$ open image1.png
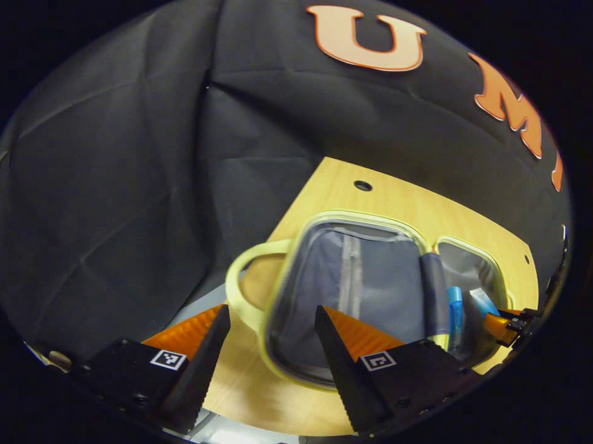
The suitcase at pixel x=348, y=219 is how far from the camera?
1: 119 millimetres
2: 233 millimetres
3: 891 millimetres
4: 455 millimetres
2: 233 millimetres
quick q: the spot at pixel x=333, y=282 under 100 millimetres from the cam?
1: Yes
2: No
2: No
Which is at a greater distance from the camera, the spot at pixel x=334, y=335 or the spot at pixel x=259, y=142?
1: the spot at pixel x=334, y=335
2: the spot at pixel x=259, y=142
2: the spot at pixel x=259, y=142
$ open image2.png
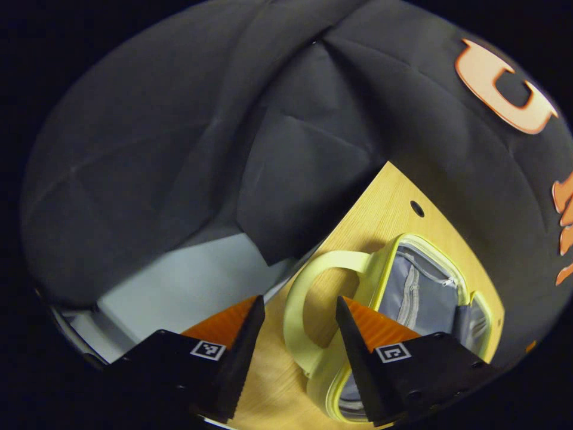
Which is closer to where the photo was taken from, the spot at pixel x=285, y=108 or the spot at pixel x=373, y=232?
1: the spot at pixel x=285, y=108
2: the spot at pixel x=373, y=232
2: the spot at pixel x=373, y=232
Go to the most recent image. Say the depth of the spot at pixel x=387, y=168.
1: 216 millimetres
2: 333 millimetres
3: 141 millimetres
2: 333 millimetres
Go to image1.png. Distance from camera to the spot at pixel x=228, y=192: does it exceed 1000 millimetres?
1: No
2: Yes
1: No
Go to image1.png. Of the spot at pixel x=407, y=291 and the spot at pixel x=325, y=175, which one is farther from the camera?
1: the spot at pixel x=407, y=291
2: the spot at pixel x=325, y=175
2: the spot at pixel x=325, y=175
